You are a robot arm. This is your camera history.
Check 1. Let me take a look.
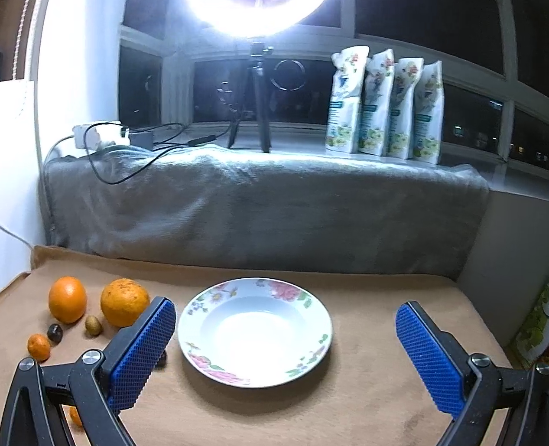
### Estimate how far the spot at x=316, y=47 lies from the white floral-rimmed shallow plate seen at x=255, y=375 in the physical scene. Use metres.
Approximately 1.111 m.

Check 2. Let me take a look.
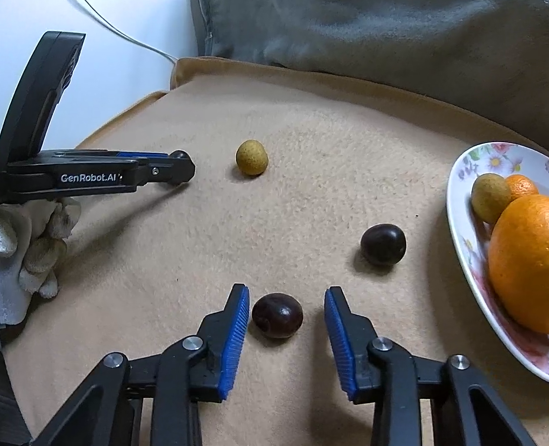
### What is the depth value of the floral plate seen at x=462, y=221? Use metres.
About 0.117 m from the camera.

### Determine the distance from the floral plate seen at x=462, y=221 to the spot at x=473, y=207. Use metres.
I'd say 0.023 m.

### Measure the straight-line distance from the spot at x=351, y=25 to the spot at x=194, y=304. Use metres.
roughly 0.271 m

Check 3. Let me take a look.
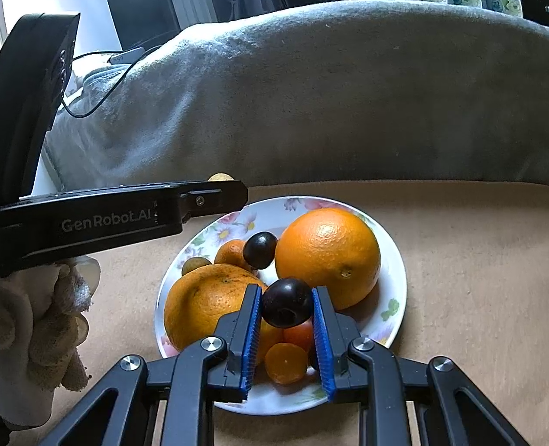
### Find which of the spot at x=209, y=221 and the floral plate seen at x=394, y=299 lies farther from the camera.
The spot at x=209, y=221 is more distant.

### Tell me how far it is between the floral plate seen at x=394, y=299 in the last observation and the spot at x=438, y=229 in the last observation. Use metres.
Close to 0.097 m.

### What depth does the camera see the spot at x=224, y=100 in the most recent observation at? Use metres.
0.221 m, roughly.

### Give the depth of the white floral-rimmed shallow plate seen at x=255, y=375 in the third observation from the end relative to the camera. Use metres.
It's roughly 0.246 m from the lens.

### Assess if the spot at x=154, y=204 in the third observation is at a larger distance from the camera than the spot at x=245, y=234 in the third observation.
no

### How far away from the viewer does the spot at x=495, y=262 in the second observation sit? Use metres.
Around 0.092 m.

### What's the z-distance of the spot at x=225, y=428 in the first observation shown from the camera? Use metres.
Maybe 0.196 m.

